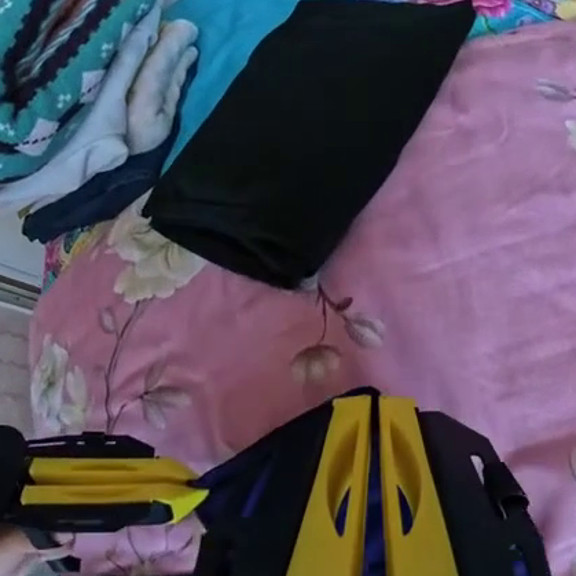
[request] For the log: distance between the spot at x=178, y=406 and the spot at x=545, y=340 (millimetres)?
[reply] About 295 millimetres.
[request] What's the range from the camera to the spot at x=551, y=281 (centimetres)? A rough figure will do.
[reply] About 21 centimetres.
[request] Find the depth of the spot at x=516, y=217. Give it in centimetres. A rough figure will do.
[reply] About 23 centimetres.
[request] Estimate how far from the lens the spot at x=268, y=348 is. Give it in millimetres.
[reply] About 298 millimetres.
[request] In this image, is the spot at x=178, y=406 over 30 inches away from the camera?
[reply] Nope.
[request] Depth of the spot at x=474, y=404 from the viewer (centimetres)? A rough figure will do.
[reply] About 20 centimetres.
